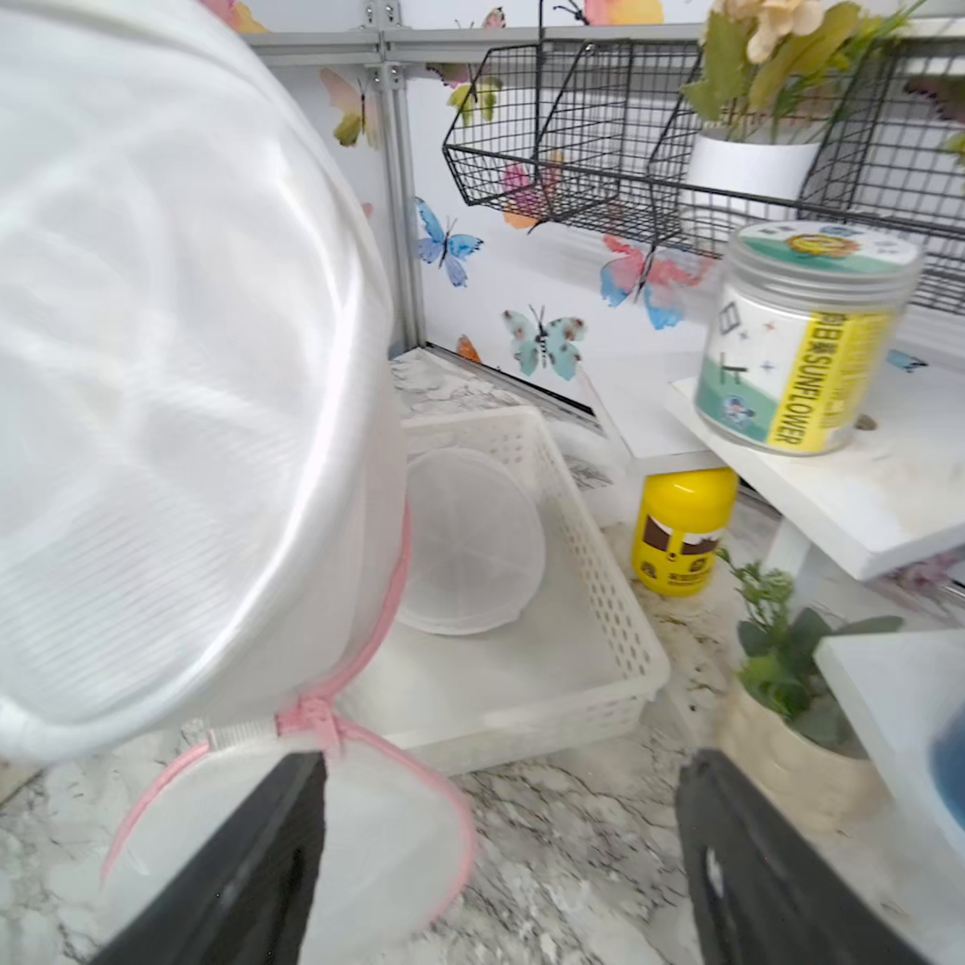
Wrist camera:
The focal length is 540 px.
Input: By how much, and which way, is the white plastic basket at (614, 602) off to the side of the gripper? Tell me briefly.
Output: For the white plastic basket: 10 cm right.
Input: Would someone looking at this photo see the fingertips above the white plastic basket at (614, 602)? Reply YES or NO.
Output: NO.
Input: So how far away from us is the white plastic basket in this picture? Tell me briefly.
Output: 42 cm or so.
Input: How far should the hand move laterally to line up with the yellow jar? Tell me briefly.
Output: 15 cm right.
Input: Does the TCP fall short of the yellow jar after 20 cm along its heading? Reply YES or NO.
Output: YES.
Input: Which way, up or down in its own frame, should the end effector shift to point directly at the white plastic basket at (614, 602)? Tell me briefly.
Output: Move the gripper down.
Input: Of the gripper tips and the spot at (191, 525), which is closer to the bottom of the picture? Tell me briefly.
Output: The gripper tips are nearer the bottom of the picture than the spot at (191, 525).
